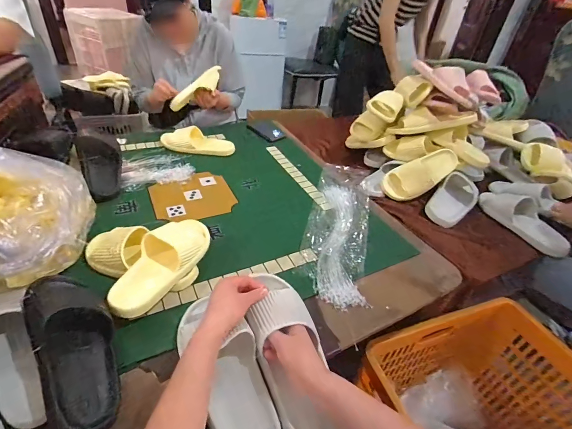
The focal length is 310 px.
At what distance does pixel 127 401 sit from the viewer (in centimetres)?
44.7

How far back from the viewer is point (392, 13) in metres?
1.467

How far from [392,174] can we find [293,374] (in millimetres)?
708

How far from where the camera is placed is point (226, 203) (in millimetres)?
868

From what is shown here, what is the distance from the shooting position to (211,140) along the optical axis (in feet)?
3.606

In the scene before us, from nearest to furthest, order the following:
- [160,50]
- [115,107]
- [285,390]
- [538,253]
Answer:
[285,390], [538,253], [160,50], [115,107]

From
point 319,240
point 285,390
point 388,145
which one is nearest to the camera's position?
point 285,390

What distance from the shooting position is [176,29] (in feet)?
4.057

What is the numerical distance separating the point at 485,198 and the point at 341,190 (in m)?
0.456

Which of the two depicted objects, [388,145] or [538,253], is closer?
[538,253]

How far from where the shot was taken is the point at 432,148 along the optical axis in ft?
3.326

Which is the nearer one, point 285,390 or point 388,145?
point 285,390

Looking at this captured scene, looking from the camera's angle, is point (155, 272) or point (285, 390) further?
point (155, 272)

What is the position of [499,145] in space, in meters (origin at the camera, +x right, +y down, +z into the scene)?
(0.805, -0.262, 1.173)

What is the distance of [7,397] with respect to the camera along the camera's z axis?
42.6 centimetres

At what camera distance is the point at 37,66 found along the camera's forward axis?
4.561ft

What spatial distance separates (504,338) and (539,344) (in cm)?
8.7

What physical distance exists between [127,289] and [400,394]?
844mm

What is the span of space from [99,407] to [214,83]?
107.1 cm

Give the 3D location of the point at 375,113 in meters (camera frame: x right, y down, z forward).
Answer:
(0.299, -0.339, 1.040)

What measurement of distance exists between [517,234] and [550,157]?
0.371 m

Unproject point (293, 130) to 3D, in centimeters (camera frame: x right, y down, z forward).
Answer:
(4.2, -45.3, 167.3)

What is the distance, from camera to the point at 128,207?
2.662ft
